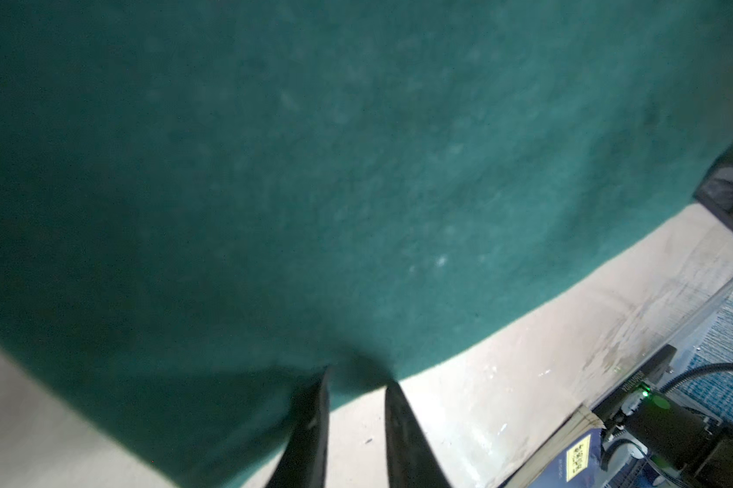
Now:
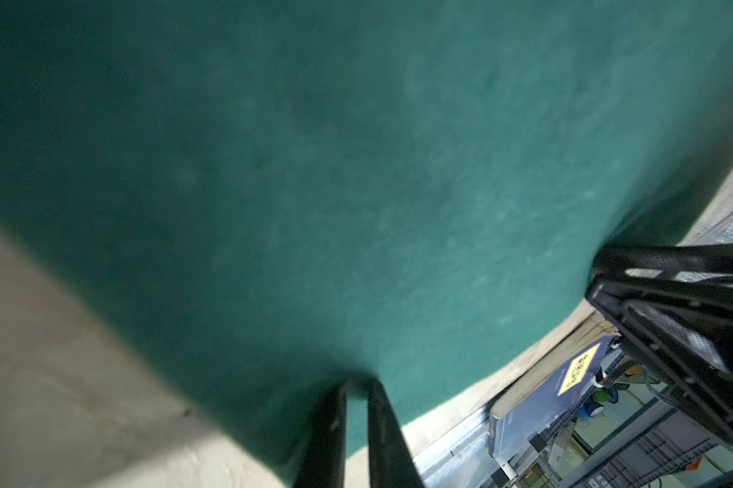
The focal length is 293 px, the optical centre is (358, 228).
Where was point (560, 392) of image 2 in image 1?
[568, 478]
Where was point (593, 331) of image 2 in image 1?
[580, 424]
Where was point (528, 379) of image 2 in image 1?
[525, 472]
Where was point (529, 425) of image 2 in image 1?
out of view
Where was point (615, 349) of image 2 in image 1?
[614, 434]
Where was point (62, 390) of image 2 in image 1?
out of view
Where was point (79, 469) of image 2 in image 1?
out of view
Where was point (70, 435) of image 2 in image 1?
out of view
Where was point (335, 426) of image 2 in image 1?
on the gripper
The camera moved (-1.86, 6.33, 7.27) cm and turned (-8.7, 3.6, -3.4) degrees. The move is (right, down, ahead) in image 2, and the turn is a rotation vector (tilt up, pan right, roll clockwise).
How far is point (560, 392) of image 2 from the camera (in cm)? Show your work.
Match in image 1: (568, 478)
Lens distortion: small, but non-square pixels can throw off triangulation
Depth by eye ≈ 30.6 cm
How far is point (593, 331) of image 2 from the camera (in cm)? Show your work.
Match in image 1: (580, 424)
Lens distortion: small, but non-square pixels can throw off triangulation
Depth by eye ≈ 25.6 cm
